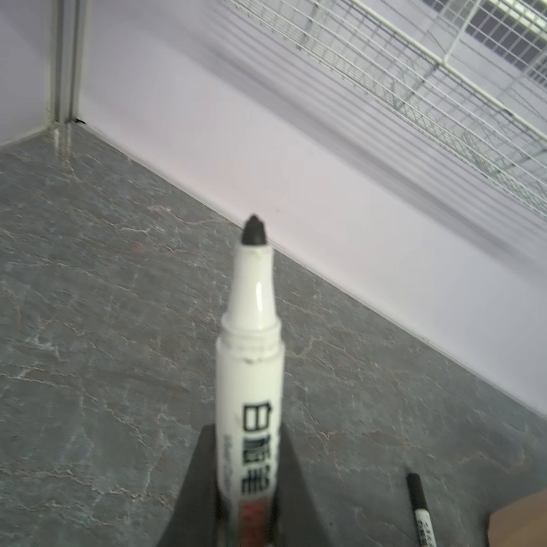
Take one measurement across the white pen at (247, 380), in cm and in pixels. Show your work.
True span ≈ 1.3 cm
Edge pixels: (216, 380), (282, 381)
Span in the image = √((282 - 216)² + (381 - 380)²) = 66 px
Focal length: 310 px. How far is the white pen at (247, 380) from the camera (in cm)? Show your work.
Depth = focal length · true span / span in the image = 310 · 1.3 / 66 = 6.1 cm
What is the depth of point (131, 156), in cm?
53.7
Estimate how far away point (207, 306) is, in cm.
39.7
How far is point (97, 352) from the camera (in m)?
0.30
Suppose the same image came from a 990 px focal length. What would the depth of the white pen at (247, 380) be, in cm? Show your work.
Depth = focal length · true span / span in the image = 990 · 1.3 / 66 = 19.5 cm
